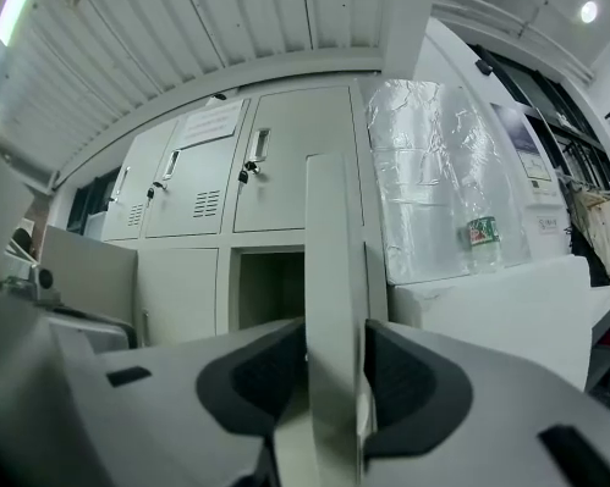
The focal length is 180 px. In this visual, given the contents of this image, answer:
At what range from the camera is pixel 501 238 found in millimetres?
299

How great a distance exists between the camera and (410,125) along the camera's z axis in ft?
1.350

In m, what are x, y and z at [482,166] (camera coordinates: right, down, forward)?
(0.482, -0.211, 0.342)

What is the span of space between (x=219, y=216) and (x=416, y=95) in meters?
0.691

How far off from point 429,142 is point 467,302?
0.424 meters

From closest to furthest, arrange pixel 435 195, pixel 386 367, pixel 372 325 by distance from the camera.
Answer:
pixel 386 367 < pixel 372 325 < pixel 435 195

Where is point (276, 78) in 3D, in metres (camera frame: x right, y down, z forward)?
(-0.262, -1.239, 1.115)

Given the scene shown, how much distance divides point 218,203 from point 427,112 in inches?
25.31

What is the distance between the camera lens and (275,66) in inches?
39.50

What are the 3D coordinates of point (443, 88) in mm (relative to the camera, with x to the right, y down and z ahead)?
(475, -562, 416)

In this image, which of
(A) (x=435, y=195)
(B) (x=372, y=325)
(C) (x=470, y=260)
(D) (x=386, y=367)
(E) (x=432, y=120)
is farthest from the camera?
(E) (x=432, y=120)

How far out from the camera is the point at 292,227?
1.150 ft

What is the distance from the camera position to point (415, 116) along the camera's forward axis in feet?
1.359

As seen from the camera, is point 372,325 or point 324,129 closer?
point 372,325

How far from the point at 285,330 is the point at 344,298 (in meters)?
0.035

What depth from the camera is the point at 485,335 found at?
198mm

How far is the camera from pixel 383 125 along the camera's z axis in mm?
427

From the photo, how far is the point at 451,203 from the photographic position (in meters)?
0.349

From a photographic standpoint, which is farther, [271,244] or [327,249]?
[271,244]

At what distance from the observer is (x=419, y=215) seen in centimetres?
36.3

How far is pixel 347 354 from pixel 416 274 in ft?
1.092

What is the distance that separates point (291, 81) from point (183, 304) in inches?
59.61

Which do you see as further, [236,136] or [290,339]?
[236,136]
